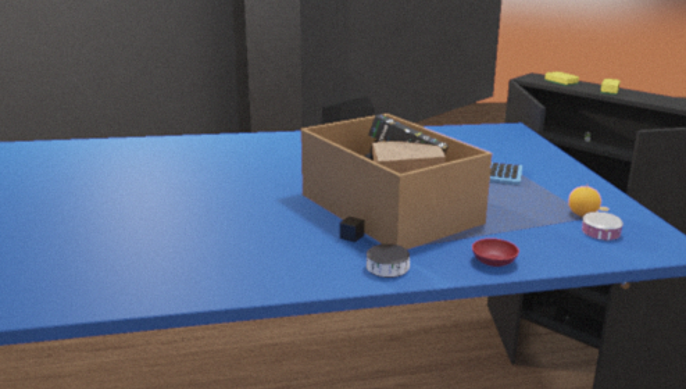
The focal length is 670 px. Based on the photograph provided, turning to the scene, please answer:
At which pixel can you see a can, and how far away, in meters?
[388, 260], 1.272 meters

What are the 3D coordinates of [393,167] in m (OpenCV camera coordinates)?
(0.112, -0.059, 1.444)

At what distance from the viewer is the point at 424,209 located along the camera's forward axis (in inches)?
54.32

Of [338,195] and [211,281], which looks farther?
[338,195]

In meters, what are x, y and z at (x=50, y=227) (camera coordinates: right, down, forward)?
(-0.626, 0.070, 1.497)

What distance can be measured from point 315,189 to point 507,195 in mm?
487

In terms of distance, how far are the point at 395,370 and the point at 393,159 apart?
1.321 meters

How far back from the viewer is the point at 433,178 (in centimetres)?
136.7

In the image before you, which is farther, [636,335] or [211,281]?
[636,335]

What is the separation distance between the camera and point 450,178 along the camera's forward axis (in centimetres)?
139.6

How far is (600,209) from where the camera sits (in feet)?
5.196

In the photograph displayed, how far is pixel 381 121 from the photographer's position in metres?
1.539

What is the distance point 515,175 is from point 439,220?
43.4 cm

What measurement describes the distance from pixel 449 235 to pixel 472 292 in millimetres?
216

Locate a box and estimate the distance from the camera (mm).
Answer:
[407,156], 1452 mm

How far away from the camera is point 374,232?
1.431 metres

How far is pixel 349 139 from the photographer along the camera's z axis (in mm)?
1686

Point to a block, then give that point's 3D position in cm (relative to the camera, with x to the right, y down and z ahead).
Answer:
(352,228), at (2.1, 7.2, 141.1)

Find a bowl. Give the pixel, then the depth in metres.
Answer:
(495, 252), 1.364 metres

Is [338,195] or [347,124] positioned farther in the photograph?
[347,124]

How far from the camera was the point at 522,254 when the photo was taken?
1.366 m
